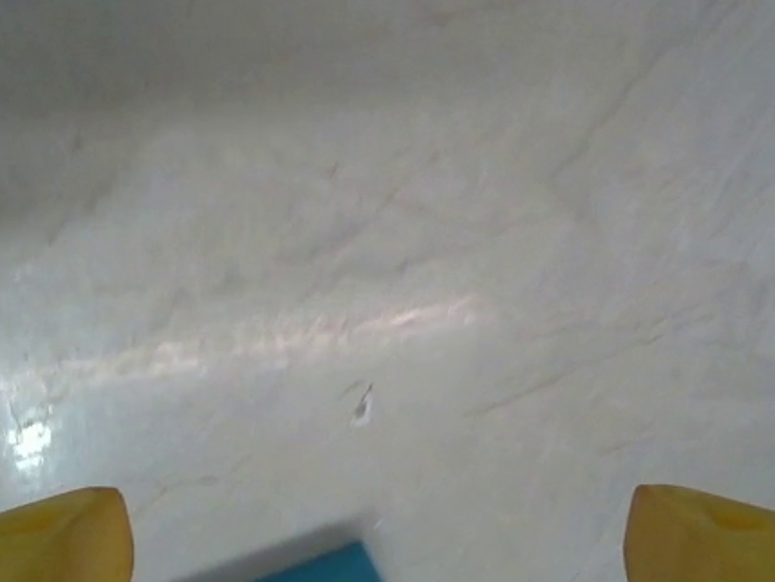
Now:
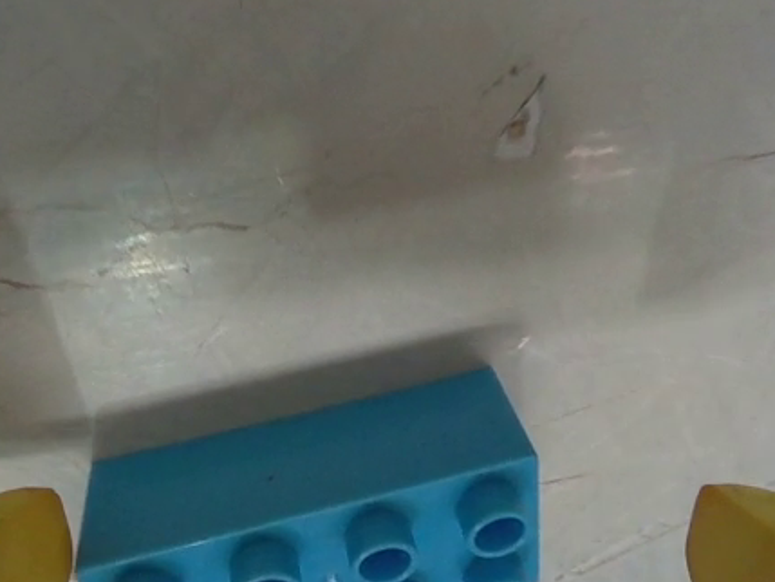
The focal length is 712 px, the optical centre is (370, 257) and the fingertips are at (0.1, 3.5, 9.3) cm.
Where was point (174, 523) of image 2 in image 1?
out of view
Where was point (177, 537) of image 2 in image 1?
out of view
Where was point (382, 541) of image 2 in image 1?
out of view
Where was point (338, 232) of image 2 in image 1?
[266, 476]
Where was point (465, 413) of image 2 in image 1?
[346, 571]
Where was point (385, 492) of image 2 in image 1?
out of view
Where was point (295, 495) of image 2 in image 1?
out of view
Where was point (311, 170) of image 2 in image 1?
[249, 447]
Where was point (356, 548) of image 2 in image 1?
out of view
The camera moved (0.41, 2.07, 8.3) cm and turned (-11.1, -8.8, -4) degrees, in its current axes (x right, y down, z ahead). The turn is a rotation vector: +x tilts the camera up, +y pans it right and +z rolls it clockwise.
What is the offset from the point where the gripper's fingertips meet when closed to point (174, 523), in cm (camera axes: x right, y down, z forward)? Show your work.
Same point in image 1: out of view, so can't triangulate
Depth by eye: about 9.6 cm
Right of the camera = (x - centre x) * depth / focal length = (174 - 370) * 9.6 / 712 = -2.6 cm
Down from the camera = (y - centre y) * depth / focal length = (523 - 257) * 9.6 / 712 = 3.6 cm
From the fingertips = (right, down, depth) - fingertips = (-2.6, 3.6, 9.6) - (0.1, 3.5, 9.3) = (-2.7, 0.1, 0.3) cm
If I closed now, would that point be between the fingertips? maybe
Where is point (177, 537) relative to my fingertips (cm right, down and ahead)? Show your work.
Same point in image 1: out of view, so can't triangulate
Depth by eye: about 9.3 cm
Right of the camera = (x - centre x) * depth / focal length = (177 - 370) * 9.3 / 712 = -2.5 cm
Down from the camera = (y - centre y) * depth / focal length = (537 - 257) * 9.3 / 712 = 3.7 cm
From the fingertips = (right, down, depth) - fingertips = (-2.5, 3.7, 9.3) - (0.1, 3.5, 9.3) = (-2.6, 0.2, 0.0) cm
If I closed now, would that point be between the fingertips? maybe
